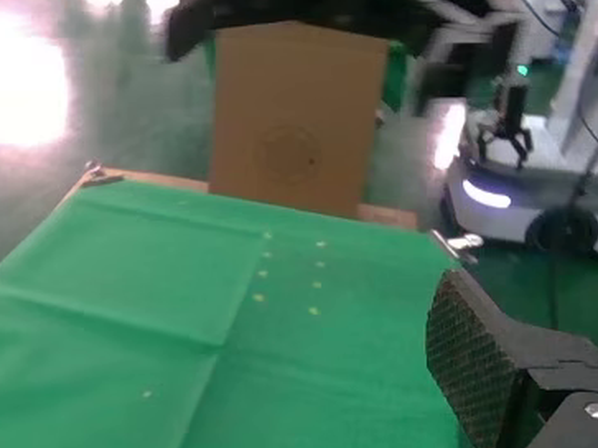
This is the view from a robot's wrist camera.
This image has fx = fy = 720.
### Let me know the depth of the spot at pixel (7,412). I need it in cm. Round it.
70 centimetres

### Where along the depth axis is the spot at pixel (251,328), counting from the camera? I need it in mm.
889 millimetres

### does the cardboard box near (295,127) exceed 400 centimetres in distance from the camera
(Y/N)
N

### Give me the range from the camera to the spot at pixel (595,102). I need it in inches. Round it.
94 inches

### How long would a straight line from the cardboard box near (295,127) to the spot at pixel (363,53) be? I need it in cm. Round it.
25 centimetres

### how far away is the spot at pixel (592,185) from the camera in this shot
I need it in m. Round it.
2.52 metres

